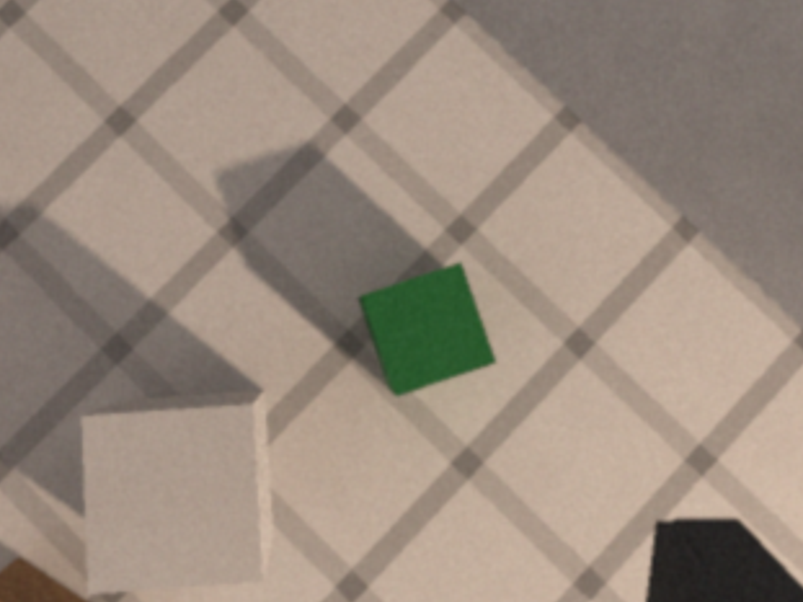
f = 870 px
Input: Tell me the distance from the viewpoint to the block at (176, 492). Report lengths in mm.
Output: 224
Input: how far to the block at (427, 329) from the fingertips
Report lengths in mm.
Output: 132
Input: What's the lateral misalignment of the block at (176, 492) relative to the jaws? Report lengths in mm. Positive means right.
Output: -35
Input: Quick one: is the spot at pixel (81, 375) leftward of the tool tip?
Output: Yes
Input: Along the tool's pointing axis, how far past the tip is the spot at pixel (81, 375)? Report lengths in mm.
Output: 151
